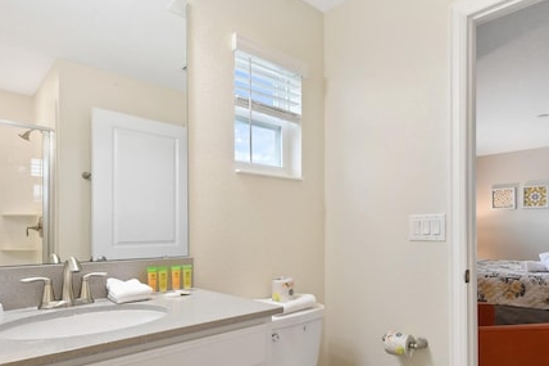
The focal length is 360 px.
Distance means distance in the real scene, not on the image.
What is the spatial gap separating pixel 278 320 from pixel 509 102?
3531mm

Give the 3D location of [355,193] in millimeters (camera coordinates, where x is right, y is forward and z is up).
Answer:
(450, 2000, -63)

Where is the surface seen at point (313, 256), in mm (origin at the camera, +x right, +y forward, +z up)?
(227, 2069, -429)

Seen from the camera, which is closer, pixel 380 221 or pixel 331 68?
pixel 380 221

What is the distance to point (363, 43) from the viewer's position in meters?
2.05

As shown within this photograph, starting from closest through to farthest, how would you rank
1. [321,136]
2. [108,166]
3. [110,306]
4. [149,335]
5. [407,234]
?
1. [149,335]
2. [110,306]
3. [108,166]
4. [407,234]
5. [321,136]

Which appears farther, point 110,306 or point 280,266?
point 280,266

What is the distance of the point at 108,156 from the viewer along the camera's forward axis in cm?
144

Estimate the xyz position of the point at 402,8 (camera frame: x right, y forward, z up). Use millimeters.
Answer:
(638, 1892, 860)

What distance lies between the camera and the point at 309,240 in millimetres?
2061

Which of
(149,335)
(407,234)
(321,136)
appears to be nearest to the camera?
(149,335)

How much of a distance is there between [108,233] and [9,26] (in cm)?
75

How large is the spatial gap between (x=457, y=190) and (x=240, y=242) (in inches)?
39.8

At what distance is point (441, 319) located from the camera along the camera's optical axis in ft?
5.17

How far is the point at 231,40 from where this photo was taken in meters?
1.82

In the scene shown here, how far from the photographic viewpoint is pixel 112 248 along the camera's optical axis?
4.62 feet

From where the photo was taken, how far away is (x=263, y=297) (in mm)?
1798

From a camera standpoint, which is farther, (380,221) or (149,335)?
(380,221)

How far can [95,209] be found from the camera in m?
1.39

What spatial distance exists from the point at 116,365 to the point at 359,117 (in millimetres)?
1661

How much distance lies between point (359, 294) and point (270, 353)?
92 cm

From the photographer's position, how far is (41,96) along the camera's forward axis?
1.31 m

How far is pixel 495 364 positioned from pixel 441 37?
1674 millimetres
